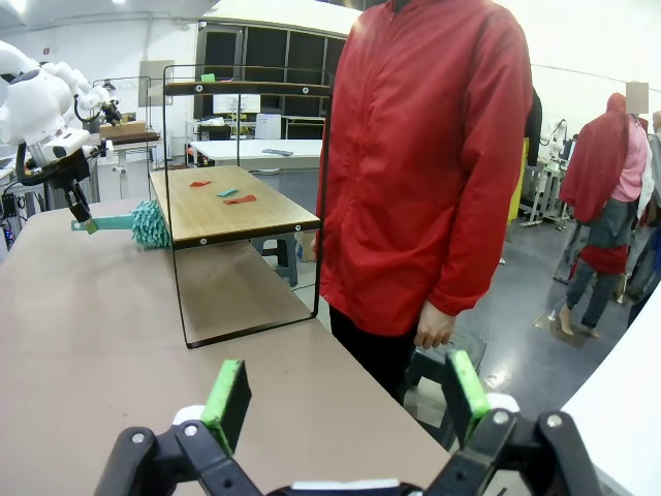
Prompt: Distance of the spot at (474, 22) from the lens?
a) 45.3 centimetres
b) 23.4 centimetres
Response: a

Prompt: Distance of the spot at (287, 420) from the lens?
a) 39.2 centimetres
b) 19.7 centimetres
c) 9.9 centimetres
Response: a

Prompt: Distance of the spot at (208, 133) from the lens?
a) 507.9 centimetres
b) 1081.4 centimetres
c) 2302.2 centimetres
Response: a

